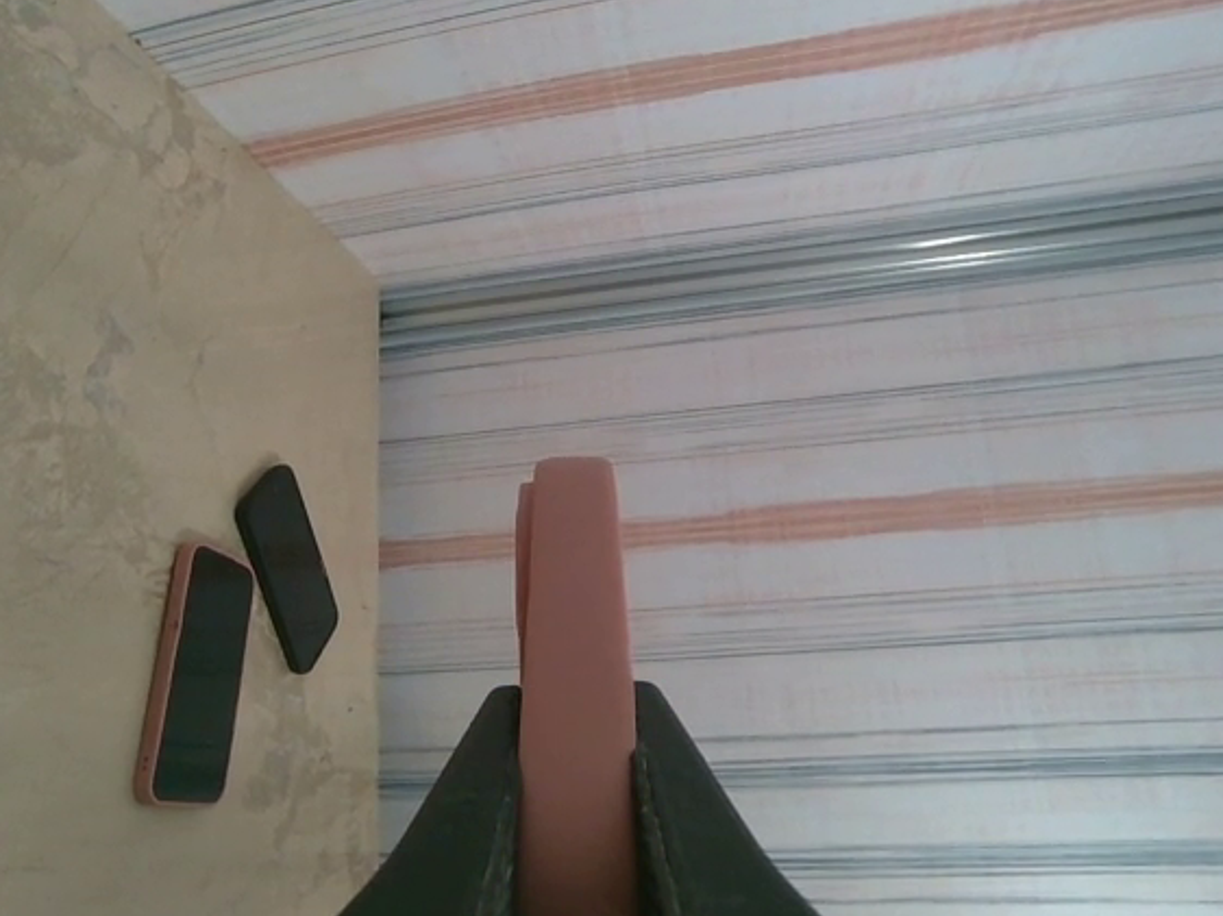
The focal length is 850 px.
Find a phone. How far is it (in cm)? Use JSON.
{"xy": [190, 716], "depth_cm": 49.3}
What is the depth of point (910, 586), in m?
0.776
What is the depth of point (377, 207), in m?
0.737
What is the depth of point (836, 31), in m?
0.551
